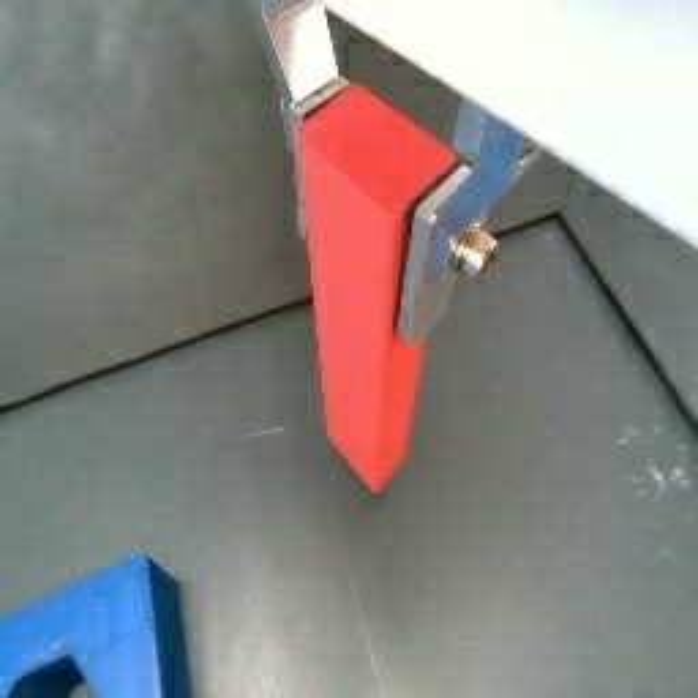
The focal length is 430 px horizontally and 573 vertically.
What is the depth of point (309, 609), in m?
0.241
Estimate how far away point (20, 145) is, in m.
0.257
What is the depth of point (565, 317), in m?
0.333
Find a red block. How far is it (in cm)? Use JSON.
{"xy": [363, 164], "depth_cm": 12.6}
